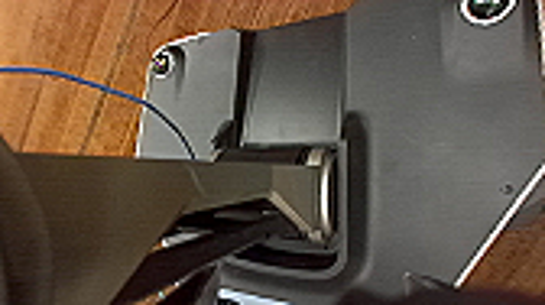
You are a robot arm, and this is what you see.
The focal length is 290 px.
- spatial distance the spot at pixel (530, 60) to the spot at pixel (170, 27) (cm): 95
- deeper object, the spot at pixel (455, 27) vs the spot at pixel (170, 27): spot at pixel (170, 27)
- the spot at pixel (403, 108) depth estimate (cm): 39
